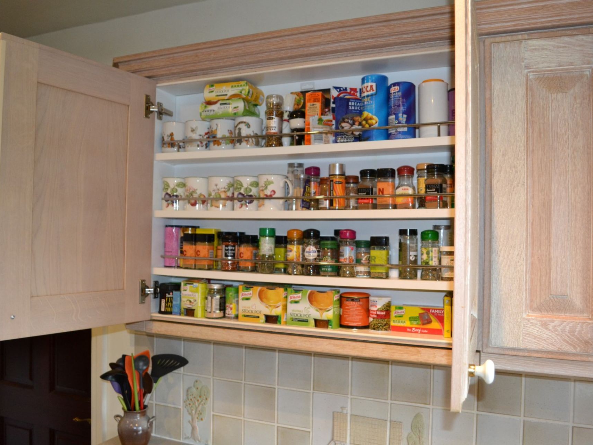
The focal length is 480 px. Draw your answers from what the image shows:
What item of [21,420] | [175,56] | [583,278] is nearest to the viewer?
[583,278]

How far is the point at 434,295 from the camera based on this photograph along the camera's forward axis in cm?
143

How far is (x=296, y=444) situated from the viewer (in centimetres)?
164

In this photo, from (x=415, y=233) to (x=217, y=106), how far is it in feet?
2.47

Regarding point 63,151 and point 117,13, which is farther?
point 117,13

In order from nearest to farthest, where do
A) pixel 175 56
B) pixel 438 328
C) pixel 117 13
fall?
pixel 438 328 → pixel 175 56 → pixel 117 13

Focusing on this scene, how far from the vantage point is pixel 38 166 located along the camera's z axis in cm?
124

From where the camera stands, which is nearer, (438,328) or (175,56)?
(438,328)

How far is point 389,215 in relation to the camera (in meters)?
1.29

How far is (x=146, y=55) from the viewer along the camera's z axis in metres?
1.55

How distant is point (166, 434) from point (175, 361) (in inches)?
12.9

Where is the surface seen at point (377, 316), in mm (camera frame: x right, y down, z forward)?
(228, 265, 1358)

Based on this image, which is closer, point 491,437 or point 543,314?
point 543,314

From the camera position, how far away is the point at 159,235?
1.61 metres

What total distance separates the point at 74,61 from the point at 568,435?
173 centimetres

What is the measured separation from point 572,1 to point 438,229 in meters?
0.62

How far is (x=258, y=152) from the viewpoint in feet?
4.84

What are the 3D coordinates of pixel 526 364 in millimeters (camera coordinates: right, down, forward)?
(550, 341, 1149)

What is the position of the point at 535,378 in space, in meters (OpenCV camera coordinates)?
(0.69, 0.45, 1.39)

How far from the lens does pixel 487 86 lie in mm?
1172

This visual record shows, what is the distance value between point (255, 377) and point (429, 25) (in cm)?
125

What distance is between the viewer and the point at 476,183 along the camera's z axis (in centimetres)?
104

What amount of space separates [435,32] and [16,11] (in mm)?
1747
